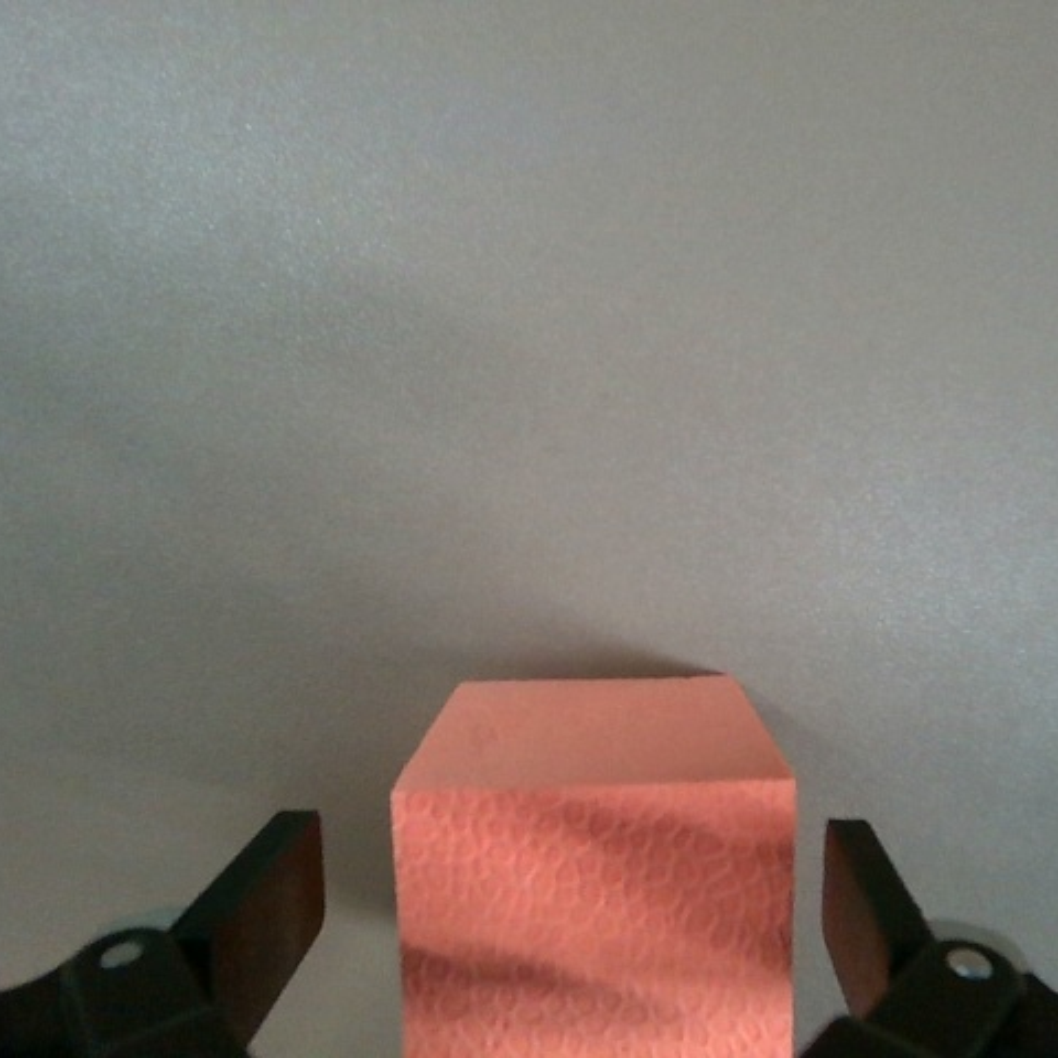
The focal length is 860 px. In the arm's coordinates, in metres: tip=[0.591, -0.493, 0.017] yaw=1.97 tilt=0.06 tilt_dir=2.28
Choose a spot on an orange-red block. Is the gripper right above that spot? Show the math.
Orange-red block: at (596, 871)
Where the gripper would land: (574, 861)
Error right in the picture ~ 0.003 m
Error up in the picture ~ 0.016 m
Picture right, in the arm's axes = (cos(yaw), sin(yaw)) = (cos(1.97), sin(1.97)) = (-0.389, 0.921)
Picture up, in the arm's axes = (-sin(yaw), cos(yaw)) = (-0.921, -0.389)
Move = error right * picture right + error up * picture up = 0.003 * (-0.389, 0.921) + 0.016 * (-0.921, -0.389) = (-0.016, -0.003) m
Goal = tip + move = (0.591, -0.493) + (-0.016, -0.003) = (0.575, -0.496) m
Length of the move = sqrt((-0.016)**2 + (-0.003)**2) = 0.016 m
Lined up (within 0.02 m)? 0.016 < 0.02, so yes
